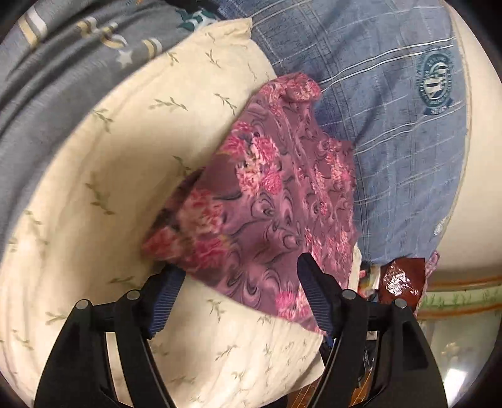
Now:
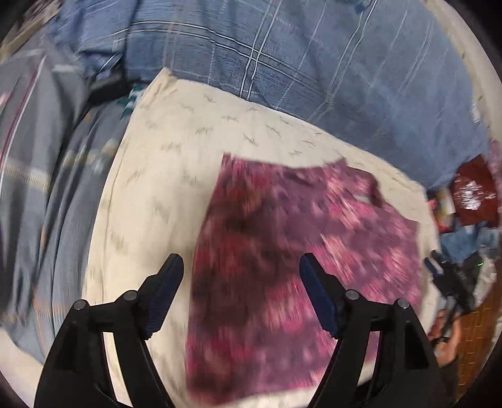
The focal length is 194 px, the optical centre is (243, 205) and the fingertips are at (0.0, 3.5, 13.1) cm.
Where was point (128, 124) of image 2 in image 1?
[184, 40]
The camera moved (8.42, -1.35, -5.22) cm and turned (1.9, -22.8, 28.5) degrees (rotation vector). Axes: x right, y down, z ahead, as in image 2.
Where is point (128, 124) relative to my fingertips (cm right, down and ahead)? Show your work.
Same point in image 1: (184, 40)
Lens distortion: large, but it mostly cancels out here
Corrected for the turn = (184, 40) rotated by (-1.9, 22.8, -28.5) degrees = (200, 91)
Shift in x = 200 - 128 = 72 px
Pixels from centre = 200 - 243 = -43 px
Depth = (focal length × move right - pixels from centre × move ahead) / shift = (194 × 8.42 - (-43) × (-5.22)) / 72 = (1633.48 - 224.46) / 72 = 1409.02 / 72 = 19.6 cm
Right of the camera ≈ -14.4 cm
Down from the camera ≈ -10.2 cm
Offset = (right, down, depth) - fingertips = (-14.4, -10.2, 19.6) - (0.0, 3.5, 13.1) = (-14.4, -13.7, 6.5) cm
Would closing now pinch that exact spot? no
